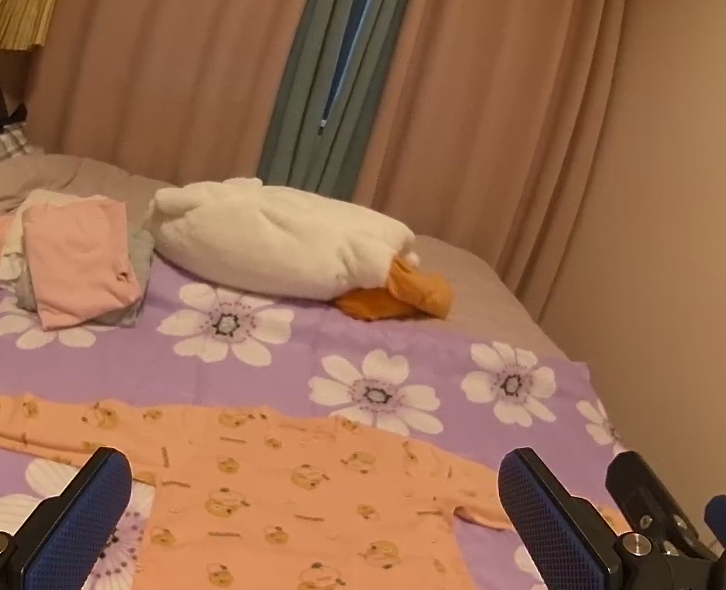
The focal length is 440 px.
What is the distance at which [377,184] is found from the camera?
1542mm

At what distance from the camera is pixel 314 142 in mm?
1455

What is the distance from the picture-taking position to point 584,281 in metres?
1.570

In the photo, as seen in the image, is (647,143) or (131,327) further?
(647,143)

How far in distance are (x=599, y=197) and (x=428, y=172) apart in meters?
0.725

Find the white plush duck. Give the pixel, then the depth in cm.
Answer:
(278, 244), 76.4 cm

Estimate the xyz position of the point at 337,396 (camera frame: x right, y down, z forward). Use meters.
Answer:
(-0.040, 0.161, 0.680)

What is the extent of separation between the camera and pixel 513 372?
86.7 centimetres

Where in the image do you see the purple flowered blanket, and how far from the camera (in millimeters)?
[249,350], 724 millimeters

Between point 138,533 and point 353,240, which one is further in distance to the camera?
point 353,240

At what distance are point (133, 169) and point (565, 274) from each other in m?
1.762

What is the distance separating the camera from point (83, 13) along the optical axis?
112.5cm

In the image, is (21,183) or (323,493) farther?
(21,183)

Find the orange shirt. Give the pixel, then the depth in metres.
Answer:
(313, 555), 0.372 metres

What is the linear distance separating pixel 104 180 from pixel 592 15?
195.5 centimetres

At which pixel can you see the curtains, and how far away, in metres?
(193, 25), 1.255 metres

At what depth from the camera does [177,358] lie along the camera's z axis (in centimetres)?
63.6

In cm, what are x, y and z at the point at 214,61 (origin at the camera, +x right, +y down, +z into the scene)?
(-50.0, -83.8, 131.5)

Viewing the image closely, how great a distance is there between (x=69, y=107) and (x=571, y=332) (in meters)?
2.132

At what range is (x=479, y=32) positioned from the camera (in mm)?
1364

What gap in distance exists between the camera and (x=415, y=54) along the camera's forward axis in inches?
54.22
